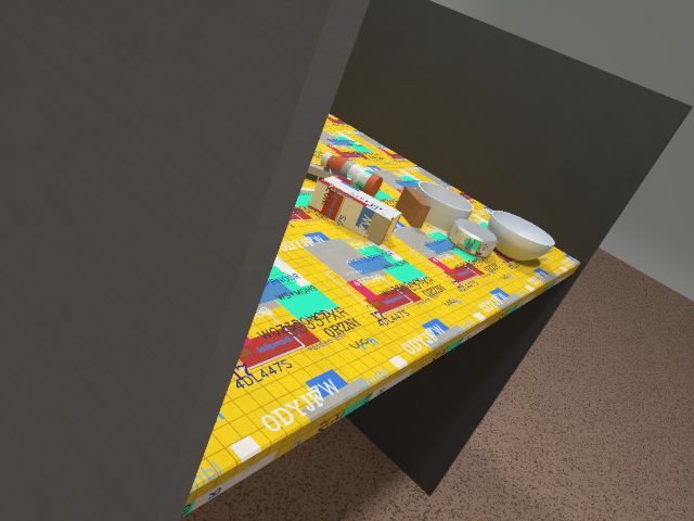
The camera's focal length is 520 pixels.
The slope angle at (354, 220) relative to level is 90°.
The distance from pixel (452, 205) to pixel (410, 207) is 15.9 cm.
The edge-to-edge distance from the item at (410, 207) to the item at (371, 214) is 9.7 cm.
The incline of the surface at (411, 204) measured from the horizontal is 89°.
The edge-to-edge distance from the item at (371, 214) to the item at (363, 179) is 11.3 cm.
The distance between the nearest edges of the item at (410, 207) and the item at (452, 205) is 1.4 cm.
